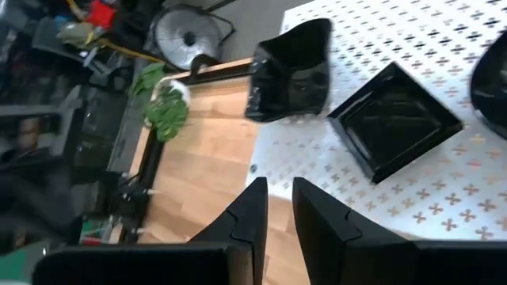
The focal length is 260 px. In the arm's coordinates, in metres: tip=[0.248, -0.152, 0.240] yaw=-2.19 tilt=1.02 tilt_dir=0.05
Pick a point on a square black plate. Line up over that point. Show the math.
Square black plate: at (394, 122)
Where the gripper would land: (385, 208)
Error right in the picture: about 0.021 m
Error up in the picture: about 0.057 m
Picture right, in the arm's axes = (cos(yaw), sin(yaw)) = (cos(-2.19), sin(-2.19)) = (-0.580, -0.814)
Picture up, in the arm's axes = (-sin(yaw), cos(yaw)) = (0.814, -0.580)
Move = error right * picture right + error up * picture up = 0.021 * (-0.580, -0.814) + 0.057 * (0.814, -0.580) = (0.034, -0.050) m
Goal = tip + move = (0.248, -0.152) + (0.034, -0.050) = (0.282, -0.202) m
Distance to move = sqrt(0.034^2 + (-0.050)^2) = 0.060 m
Lined up to begin with (within 0.02 m)? 0.060 >= 0.02, so no
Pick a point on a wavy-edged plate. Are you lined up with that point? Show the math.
Wavy-edged plate: at (292, 73)
Where the gripper would land: (385, 208)
Error right in the picture: about -0.063 m
Error up in the picture: about 0.140 m
Picture right, in the arm's axes = (cos(yaw), sin(yaw)) = (cos(-2.19), sin(-2.19)) = (-0.580, -0.814)
Picture up, in the arm's axes = (-sin(yaw), cos(yaw)) = (0.814, -0.580)
Move = error right * picture right + error up * picture up = -0.063 * (-0.580, -0.814) + 0.140 * (0.814, -0.580) = (0.150, -0.030) m
Goal = tip + move = (0.248, -0.152) + (0.150, -0.030) = (0.398, -0.182) m
Distance to move = sqrt(0.150^2 + (-0.030)^2) = 0.153 m
Lined up (within 0.02 m)? 0.153 >= 0.02, so no
